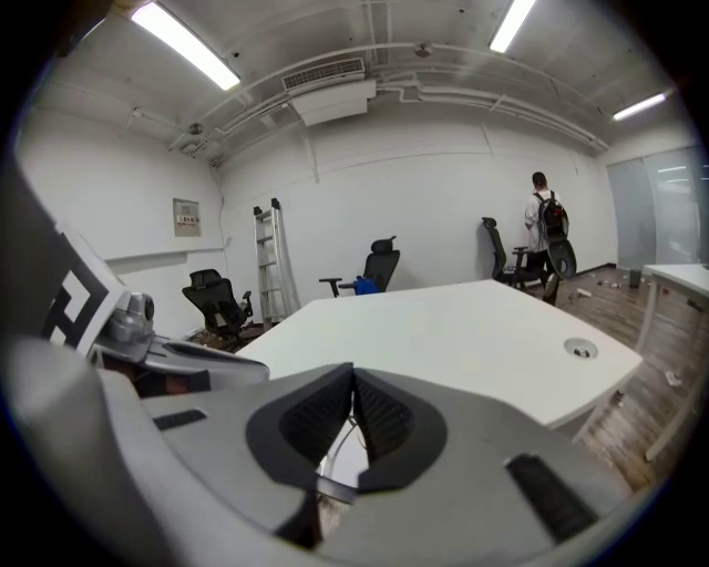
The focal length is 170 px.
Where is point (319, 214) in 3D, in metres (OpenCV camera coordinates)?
(-0.457, -0.930, 2.208)

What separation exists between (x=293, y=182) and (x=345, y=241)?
1.202 meters

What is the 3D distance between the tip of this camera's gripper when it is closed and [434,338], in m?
0.279

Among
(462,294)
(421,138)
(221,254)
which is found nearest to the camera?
(462,294)

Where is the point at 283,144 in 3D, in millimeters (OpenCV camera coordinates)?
(-1081, -2131, 2060)

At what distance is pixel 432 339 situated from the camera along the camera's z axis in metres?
0.310

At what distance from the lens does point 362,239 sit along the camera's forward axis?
7.204 ft

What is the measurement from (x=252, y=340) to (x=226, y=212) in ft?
7.207

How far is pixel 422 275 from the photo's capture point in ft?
7.085

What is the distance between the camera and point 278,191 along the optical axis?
2.212 m

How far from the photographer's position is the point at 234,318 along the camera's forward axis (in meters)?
1.616

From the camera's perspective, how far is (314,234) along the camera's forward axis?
89.24 inches

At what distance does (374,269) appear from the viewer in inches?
66.77

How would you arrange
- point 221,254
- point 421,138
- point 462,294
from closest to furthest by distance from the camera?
point 462,294, point 421,138, point 221,254

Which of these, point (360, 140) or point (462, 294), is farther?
point (360, 140)

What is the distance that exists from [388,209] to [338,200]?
0.684 meters

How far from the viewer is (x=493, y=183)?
5.808 feet

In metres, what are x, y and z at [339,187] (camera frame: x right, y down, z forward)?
(-0.177, -1.280, 2.109)

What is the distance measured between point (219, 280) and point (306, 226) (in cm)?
133.9

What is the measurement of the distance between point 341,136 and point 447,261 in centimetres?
232.9

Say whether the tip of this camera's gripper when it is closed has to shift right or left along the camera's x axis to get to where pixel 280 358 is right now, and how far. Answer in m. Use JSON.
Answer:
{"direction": "left", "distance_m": 0.152}

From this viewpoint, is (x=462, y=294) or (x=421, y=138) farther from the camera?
(x=421, y=138)

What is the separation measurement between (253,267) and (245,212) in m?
0.922

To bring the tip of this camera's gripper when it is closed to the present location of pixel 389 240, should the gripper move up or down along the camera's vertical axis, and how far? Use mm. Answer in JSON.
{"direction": "up", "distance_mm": 448}

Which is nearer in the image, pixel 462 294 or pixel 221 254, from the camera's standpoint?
pixel 462 294

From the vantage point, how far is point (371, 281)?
4.037ft

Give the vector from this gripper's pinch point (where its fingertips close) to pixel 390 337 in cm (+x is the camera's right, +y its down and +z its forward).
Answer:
(9.2, 7.3, 25.0)
